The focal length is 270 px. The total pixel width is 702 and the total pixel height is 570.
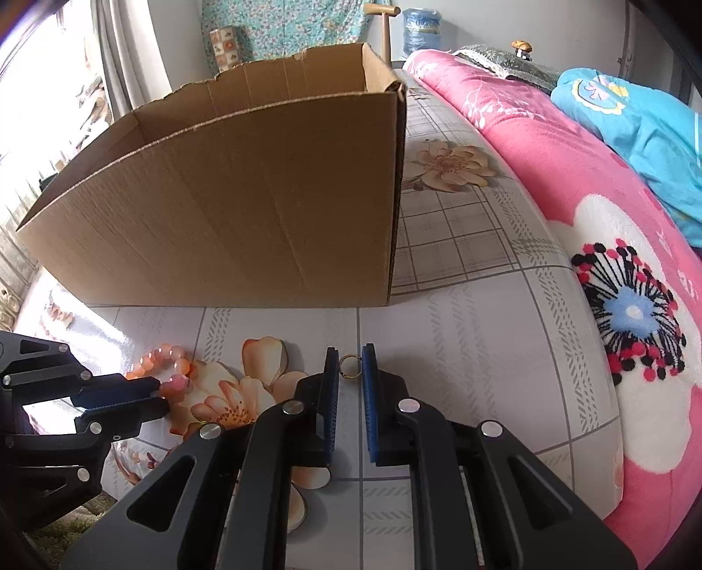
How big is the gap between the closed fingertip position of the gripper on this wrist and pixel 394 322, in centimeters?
3.3

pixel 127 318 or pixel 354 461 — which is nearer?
pixel 354 461

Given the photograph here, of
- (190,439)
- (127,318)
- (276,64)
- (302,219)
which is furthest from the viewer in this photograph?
(276,64)

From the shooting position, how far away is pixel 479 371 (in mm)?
114

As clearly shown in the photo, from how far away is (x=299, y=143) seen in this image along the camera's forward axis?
0.220 ft

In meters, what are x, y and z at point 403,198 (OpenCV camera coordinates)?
(0.042, -0.071, 0.197)

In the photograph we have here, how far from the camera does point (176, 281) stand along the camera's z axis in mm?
132

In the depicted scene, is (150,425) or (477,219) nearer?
(150,425)

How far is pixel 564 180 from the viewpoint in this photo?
0.17 meters

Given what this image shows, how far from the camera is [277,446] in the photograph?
0.06 metres

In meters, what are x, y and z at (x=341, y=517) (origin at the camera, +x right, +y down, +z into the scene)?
(-0.003, 0.103, 0.091)

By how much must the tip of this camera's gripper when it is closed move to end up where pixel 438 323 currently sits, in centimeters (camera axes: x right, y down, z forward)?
(4.6, -1.9, 0.5)

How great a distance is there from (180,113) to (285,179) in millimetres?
284

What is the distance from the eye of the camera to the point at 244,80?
20.1cm

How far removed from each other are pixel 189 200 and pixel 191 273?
0.06 m

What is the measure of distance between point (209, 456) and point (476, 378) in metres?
0.11

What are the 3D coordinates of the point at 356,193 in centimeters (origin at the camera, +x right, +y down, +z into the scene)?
(0.3, -3.2, 8.4)

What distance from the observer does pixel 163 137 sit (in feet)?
0.79

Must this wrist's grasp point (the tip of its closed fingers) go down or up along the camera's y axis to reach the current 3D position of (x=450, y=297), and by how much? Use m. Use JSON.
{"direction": "up", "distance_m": 0.033}

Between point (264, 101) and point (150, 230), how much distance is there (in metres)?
0.22

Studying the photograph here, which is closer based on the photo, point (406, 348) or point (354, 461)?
point (354, 461)

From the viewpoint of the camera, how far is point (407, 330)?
0.14m

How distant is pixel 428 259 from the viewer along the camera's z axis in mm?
158

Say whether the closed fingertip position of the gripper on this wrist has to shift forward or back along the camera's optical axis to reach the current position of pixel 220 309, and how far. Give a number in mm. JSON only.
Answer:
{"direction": "forward", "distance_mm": 29}

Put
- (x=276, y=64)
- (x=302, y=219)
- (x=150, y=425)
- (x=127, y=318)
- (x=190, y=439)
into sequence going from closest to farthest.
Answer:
1. (x=190, y=439)
2. (x=302, y=219)
3. (x=150, y=425)
4. (x=127, y=318)
5. (x=276, y=64)

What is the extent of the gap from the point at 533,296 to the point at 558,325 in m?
0.02

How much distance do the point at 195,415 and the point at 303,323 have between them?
8.3 cm
